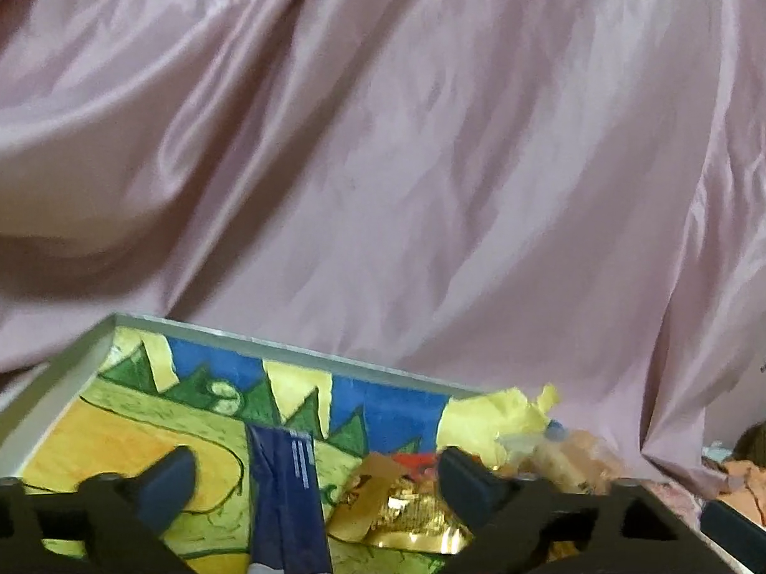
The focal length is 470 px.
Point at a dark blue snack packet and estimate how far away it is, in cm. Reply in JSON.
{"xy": [287, 529], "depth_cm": 20.2}
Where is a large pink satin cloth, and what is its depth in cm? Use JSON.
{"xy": [342, 129], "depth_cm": 41.0}
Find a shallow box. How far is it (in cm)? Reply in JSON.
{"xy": [19, 411], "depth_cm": 19.9}
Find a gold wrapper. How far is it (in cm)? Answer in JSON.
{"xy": [405, 520], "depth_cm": 21.7}
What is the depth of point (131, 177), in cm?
26.6
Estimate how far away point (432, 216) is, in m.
0.412
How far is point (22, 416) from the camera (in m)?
0.202
